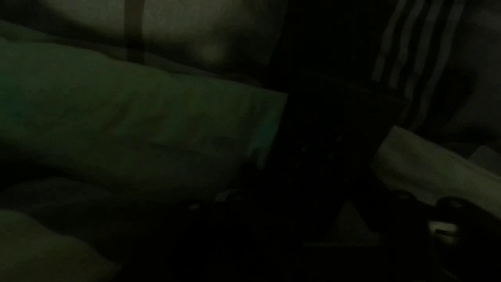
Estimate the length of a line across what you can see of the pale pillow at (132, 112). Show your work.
Physical size ≈ 6.8 cm
Opposite edges: (116, 189), (143, 66)
Size in the image = √((143 − 116)² + (189 − 66)²) = 126 px
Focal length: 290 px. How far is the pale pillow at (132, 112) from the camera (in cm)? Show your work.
Distance from the camera = focal length × physical size ÷ size in the image = 290 × 6.8 ÷ 126 = 15.7 cm
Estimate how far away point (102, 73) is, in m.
0.144
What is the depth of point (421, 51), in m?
0.167
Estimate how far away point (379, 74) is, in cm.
17.0
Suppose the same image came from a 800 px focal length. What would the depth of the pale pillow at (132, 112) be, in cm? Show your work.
Distance from the camera = focal length × physical size ÷ size in the image = 800 × 6.8 ÷ 126 = 43.2 cm
